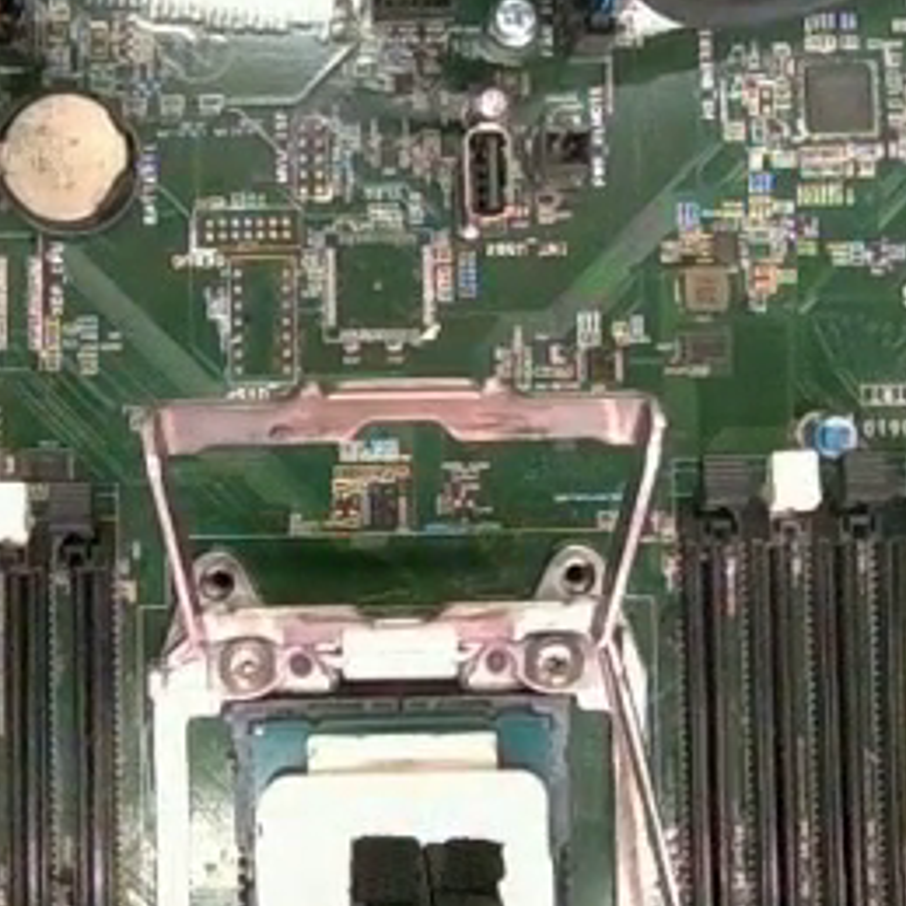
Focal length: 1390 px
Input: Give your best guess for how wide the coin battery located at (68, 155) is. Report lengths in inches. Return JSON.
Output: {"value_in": 0.9}
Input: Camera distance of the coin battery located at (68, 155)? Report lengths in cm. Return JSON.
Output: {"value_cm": 21.4}
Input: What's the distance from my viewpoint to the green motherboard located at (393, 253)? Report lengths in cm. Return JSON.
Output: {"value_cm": 21.9}
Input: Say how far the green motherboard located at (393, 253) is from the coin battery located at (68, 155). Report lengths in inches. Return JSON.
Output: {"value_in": 2.1}
